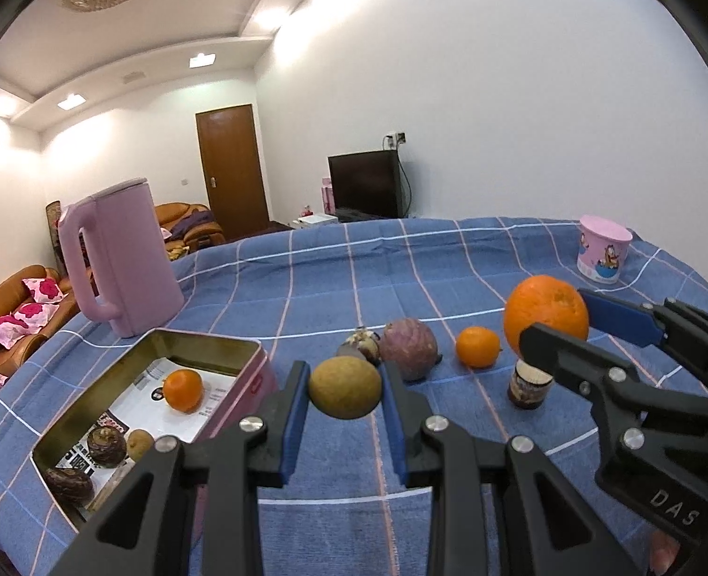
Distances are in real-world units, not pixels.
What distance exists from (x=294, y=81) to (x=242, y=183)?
1.94m

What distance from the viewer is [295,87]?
8.080 ft

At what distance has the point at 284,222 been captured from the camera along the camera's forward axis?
4.01 m

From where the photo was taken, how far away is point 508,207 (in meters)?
1.16

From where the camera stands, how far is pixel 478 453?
6.7 centimetres

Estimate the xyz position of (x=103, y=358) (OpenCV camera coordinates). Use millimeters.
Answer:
(-341, 93, 272)

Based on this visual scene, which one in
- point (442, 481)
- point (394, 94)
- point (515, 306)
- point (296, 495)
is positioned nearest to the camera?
point (442, 481)

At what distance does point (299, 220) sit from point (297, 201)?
1150 millimetres

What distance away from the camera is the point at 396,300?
348 millimetres

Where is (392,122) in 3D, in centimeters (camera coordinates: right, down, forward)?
(25.4, -105.0, 159.7)

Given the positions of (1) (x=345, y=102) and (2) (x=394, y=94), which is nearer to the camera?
(2) (x=394, y=94)

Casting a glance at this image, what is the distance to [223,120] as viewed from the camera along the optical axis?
3440 mm

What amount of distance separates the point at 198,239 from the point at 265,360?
3221 mm

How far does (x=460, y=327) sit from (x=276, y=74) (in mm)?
3812

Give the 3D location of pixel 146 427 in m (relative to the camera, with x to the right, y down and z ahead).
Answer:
(-0.179, 0.119, 0.179)

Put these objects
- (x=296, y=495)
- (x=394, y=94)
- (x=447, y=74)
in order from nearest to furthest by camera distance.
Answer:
(x=296, y=495) → (x=447, y=74) → (x=394, y=94)

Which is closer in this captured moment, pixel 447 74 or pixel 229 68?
pixel 447 74

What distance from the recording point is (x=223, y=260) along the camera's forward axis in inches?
17.38

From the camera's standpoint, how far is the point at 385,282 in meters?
0.39

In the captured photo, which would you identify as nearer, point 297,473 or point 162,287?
point 297,473

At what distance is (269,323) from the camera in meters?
0.33

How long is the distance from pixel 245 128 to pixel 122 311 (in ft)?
14.38

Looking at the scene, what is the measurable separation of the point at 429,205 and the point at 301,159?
1.89m
